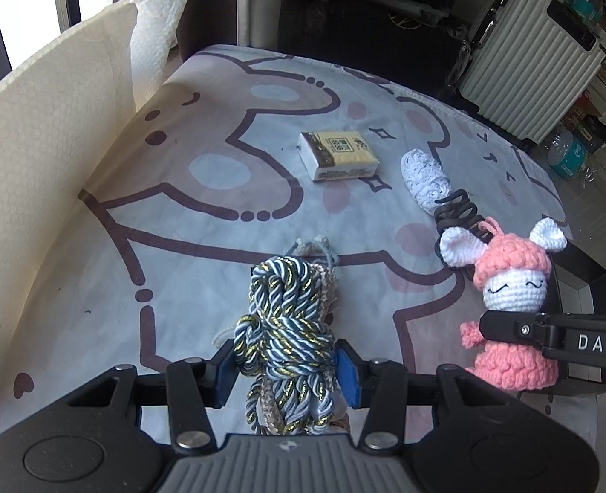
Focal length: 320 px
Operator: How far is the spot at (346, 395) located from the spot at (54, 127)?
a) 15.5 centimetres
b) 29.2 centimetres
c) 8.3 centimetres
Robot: b) 29.2 centimetres
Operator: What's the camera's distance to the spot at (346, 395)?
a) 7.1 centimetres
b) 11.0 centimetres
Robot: b) 11.0 centimetres
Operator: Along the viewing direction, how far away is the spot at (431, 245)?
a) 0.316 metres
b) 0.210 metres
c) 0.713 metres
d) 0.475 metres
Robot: a) 0.316 metres
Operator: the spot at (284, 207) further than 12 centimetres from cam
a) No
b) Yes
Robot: b) Yes
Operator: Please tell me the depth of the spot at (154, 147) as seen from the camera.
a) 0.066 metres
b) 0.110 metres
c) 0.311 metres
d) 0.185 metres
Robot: c) 0.311 metres
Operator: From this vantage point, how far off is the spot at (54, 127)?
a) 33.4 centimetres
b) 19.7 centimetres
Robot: b) 19.7 centimetres
